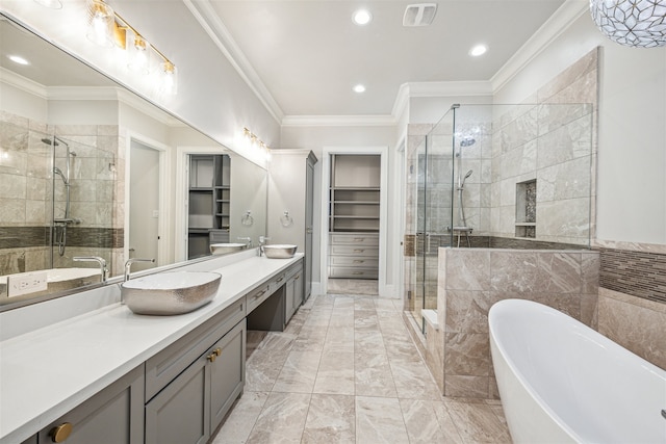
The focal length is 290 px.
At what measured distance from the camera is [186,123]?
1.99 metres

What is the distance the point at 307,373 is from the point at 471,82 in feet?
11.4

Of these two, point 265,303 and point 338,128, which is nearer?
point 265,303

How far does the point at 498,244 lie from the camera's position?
2688mm

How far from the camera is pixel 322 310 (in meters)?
3.76

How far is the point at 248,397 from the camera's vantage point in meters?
1.91

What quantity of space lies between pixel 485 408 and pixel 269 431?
1.37 meters

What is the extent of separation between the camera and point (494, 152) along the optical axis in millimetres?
2850

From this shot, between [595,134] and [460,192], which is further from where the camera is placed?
[460,192]

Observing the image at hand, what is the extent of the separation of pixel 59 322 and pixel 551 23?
3.60 m

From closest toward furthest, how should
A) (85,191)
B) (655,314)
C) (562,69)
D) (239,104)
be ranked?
(85,191), (655,314), (562,69), (239,104)

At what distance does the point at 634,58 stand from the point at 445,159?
1.18m

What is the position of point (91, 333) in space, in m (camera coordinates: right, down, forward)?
(-0.88, 0.40, 1.05)

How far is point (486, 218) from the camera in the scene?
2814 mm

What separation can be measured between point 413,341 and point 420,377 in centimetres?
65

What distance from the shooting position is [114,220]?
55.4 inches

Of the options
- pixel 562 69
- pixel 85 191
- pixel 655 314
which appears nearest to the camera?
pixel 85 191

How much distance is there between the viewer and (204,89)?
2.25 m

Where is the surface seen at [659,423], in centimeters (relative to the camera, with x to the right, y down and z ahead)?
(129, 80, 114)

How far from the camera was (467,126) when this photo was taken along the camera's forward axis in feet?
8.63

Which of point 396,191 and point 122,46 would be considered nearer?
point 122,46

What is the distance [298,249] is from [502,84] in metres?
3.05

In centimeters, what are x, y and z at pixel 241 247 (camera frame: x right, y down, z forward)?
(-94, 27, 298)
